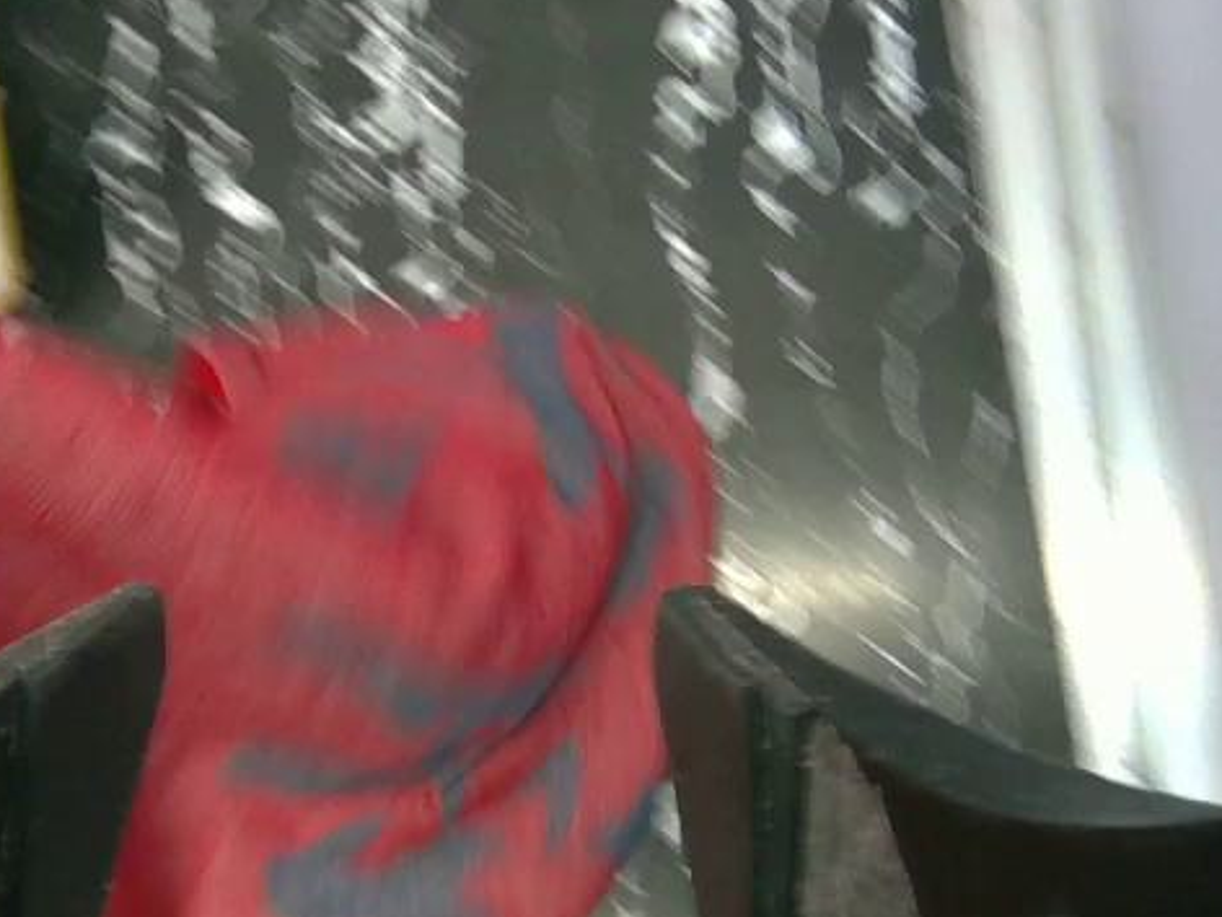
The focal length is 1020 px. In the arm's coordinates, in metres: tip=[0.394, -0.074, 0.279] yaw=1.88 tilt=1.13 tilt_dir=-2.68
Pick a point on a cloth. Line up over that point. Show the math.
Cloth: pixel (407, 532)
Spot straight below the gripper: (619, 672)
Offset right in the image ≈ -0.061 m
Offset up in the image ≈ 0.045 m
Image right, in the arm's axes = (cos(yaw), sin(yaw)) = (cos(1.88), sin(1.88)) = (-0.304, 0.953)
Image up, in the arm's axes = (-sin(yaw), cos(yaw)) = (-0.953, -0.304)
Move = offset right × image right + offset up × image up = -0.061 × (-0.304, 0.953) + 0.045 × (-0.953, -0.304) = (-0.024, -0.072) m
New position = tip + move = (0.394, -0.074) + (-0.024, -0.072) = (0.370, -0.146) m
Distance to move = √((-0.024)² + (-0.072)²) = 0.076 m
Lined up already (within 0.02 m)? 0.076 ≥ 0.02, so no
